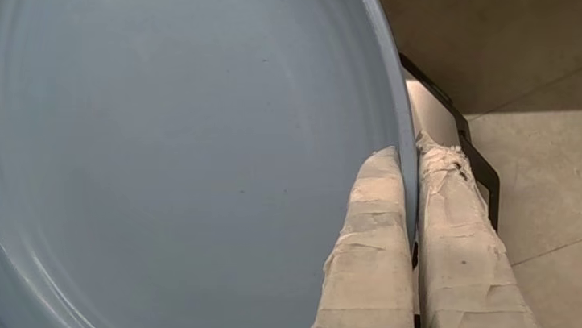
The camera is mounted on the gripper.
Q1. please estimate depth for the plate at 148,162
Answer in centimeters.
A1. 19.2

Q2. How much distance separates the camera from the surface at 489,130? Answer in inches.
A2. 41.3

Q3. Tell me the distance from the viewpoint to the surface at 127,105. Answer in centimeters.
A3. 19.0

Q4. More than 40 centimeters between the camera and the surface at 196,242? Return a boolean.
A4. false

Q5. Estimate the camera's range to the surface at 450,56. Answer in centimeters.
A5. 105.6

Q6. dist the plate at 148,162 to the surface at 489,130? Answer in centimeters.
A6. 98.0

